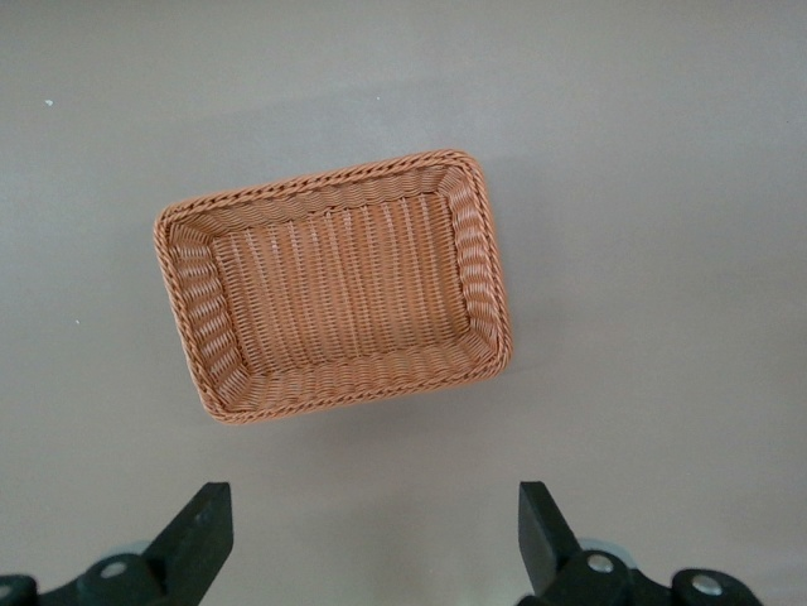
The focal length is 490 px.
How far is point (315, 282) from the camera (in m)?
0.560
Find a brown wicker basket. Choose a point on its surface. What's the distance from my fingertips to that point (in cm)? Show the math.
Where the fingertips would meet: pixel (376, 493), depth ≈ 16.4 cm
Brown wicker basket: pixel (337, 287), depth ≈ 56.1 cm
Ahead = object depth - fingertip depth = 56.1 - 16.4 = 39.7 cm
Right of the fingertips ≈ -7.0 cm
Down from the fingertips ≈ -8.7 cm
Straight-line distance = √(ahead² + right² + down²) = √(39.7² + (-7.0)² + (-8.7)²) = 41.2 cm
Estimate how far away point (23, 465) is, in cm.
59.2
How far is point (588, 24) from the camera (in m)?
0.518
